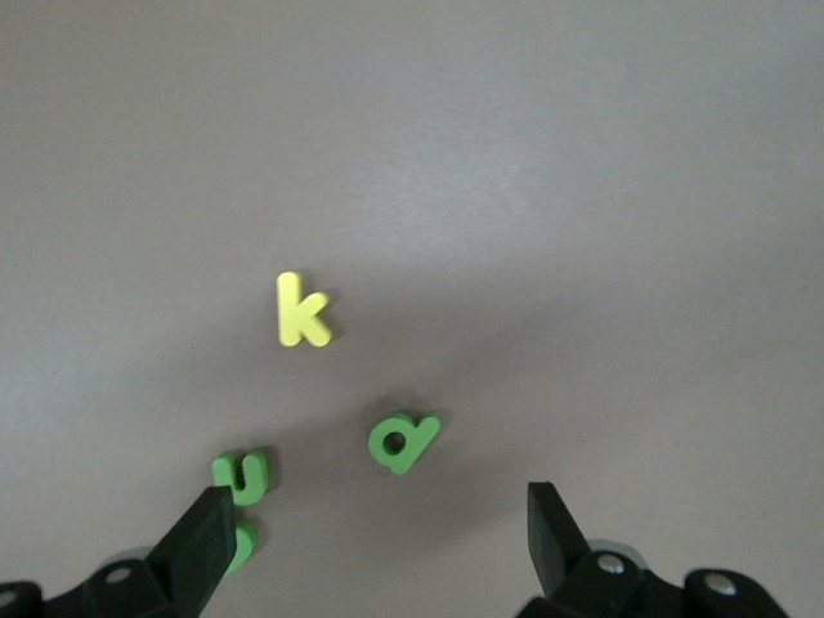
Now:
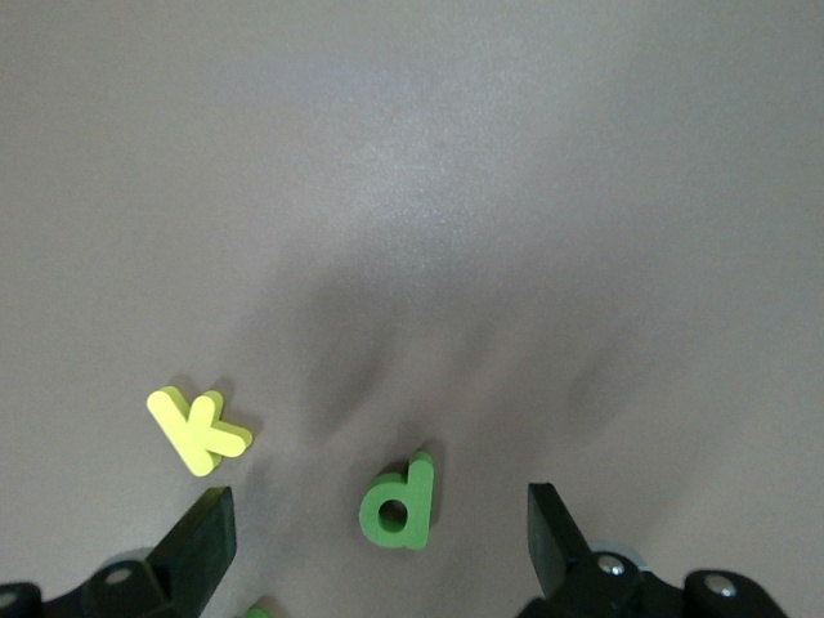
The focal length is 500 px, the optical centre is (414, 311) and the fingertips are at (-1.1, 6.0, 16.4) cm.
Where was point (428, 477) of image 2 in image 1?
[432, 430]
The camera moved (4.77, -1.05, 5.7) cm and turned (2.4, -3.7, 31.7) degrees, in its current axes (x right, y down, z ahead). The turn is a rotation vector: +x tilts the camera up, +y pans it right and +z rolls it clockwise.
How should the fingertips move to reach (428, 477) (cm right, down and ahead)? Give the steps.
Same point in image 1: (432, 430)
Lens distortion: small
Without the rotation = (432, 430) rotated by (-2.4, 3.7, -31.7) degrees = (530, 416)
Shift in x = 530 - 428 = 102 px
Pixels from centre = 530 - 414 = 116 px
Depth = (focal length × move right - pixels from centre × move ahead) / shift = (500 × 4.77 - 116 × 5.7) / 102 = (2385 - 661.2) / 102 = 1723.8 / 102 = 16.9 cm
Right of the camera = (x - centre x) × depth / focal length = (428 - 414) × 16.9 / 500 = 0.5 cm
Down from the camera = (y - centre y) × depth / focal length = (477 - 311) × 16.9 / 500 = 5.6 cm
From the fingertips = (right, down, depth) - fingertips = (0.5, 5.6, 16.9) - (-1.1, 6.0, 16.4) = (1.6, -0.4, 0.5) cm
Is that point where the fingertips would close? maybe
